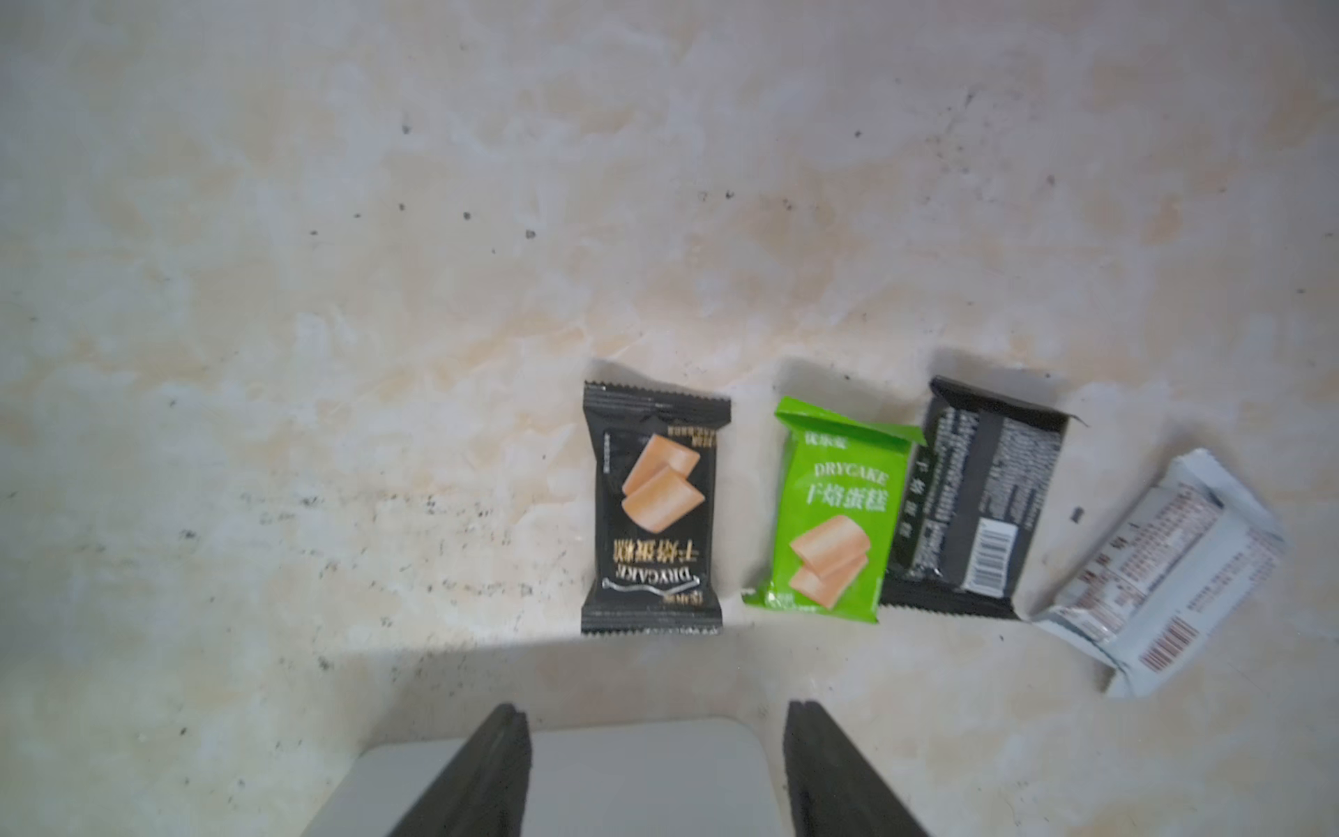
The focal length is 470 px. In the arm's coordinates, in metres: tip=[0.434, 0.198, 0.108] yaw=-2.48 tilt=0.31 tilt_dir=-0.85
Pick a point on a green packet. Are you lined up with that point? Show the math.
Green packet: at (844, 466)
Where the gripper would land: (667, 548)
Error right in the picture ≈ 0.063 m
Error up in the picture ≈ 0.030 m
Picture right, in the arm's axes = (cos(yaw), sin(yaw)) = (cos(-2.48), sin(-2.48)) = (-0.789, -0.614)
Picture up, in the arm's axes = (-sin(yaw), cos(yaw)) = (0.614, -0.789)
Move = error right × picture right + error up × picture up = 0.063 × (-0.789, -0.614) + 0.030 × (0.614, -0.789) = (-0.031, -0.062) m
New position = tip + move = (0.434, 0.198) + (-0.031, -0.062) = (0.403, 0.136) m
Length of the move = √((-0.031)² + (-0.062)²) = 0.069 m
Lined up (within 0.02 m)? 0.069 ≥ 0.02, so no
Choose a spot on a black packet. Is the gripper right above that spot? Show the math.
Black packet: at (653, 591)
Where the gripper would land: (667, 548)
Error right in the picture ≈ -0.005 m
Error up in the picture ≈ -0.016 m
Picture right, in the arm's axes = (cos(yaw), sin(yaw)) = (cos(-2.48), sin(-2.48)) = (-0.789, -0.614)
Picture up, in the arm's axes = (-sin(yaw), cos(yaw)) = (0.614, -0.789)
Move = error right × picture right + error up × picture up = -0.005 × (-0.789, -0.614) + (-0.016) × (0.614, -0.789) = (-0.006, 0.016) m
New position = tip + move = (0.434, 0.198) + (-0.006, 0.016) = (0.428, 0.214) m
Length of the move = √((-0.006)² + 0.016²) = 0.017 m
Lined up (within 0.02 m)? 0.017 < 0.02, so yes
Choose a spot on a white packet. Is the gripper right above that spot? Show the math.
White packet: at (1197, 545)
Where the gripper would land: (667, 548)
Error right in the picture ≈ 0.193 m
Error up in the picture ≈ 0.004 m
Picture right, in the arm's axes = (cos(yaw), sin(yaw)) = (cos(-2.48), sin(-2.48)) = (-0.789, -0.614)
Picture up, in the arm's axes = (-sin(yaw), cos(yaw)) = (0.614, -0.789)
Move = error right × picture right + error up × picture up = 0.193 × (-0.789, -0.614) + 0.004 × (0.614, -0.789) = (-0.150, -0.122) m
New position = tip + move = (0.434, 0.198) + (-0.150, -0.122) = (0.284, 0.076) m
Length of the move = √((-0.150)² + (-0.122)²) = 0.193 m
Lined up (within 0.02 m)? 0.193 ≥ 0.02, so no
